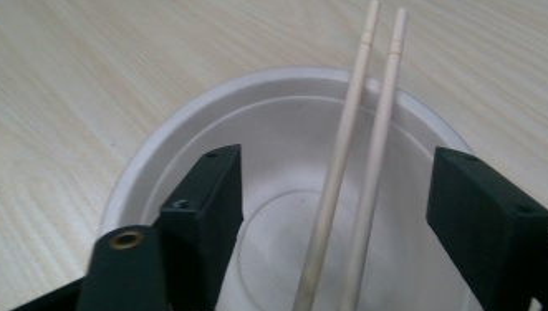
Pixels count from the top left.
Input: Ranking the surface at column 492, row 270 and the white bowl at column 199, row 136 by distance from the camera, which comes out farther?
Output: white bowl at column 199, row 136
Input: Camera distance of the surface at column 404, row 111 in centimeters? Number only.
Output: 13.1
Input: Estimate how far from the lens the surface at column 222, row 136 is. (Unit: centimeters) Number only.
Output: 14.6
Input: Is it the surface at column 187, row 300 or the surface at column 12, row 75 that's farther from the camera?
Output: surface at column 12, row 75
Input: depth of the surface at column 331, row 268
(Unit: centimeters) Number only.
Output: 15.1
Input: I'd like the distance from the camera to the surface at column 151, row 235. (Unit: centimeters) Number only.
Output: 6.7
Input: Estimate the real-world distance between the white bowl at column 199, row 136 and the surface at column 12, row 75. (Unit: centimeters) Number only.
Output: 14.4
